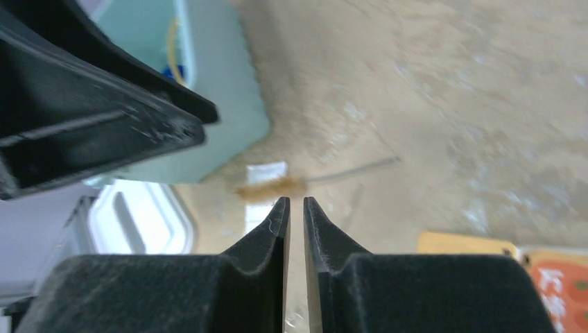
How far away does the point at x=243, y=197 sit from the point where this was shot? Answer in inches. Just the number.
15.9
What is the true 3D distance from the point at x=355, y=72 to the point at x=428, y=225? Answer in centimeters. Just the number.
18.7
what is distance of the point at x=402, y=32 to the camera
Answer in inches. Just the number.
12.8
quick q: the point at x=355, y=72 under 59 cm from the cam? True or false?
true
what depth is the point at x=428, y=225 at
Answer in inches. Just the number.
10.7
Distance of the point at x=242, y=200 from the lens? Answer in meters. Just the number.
0.404
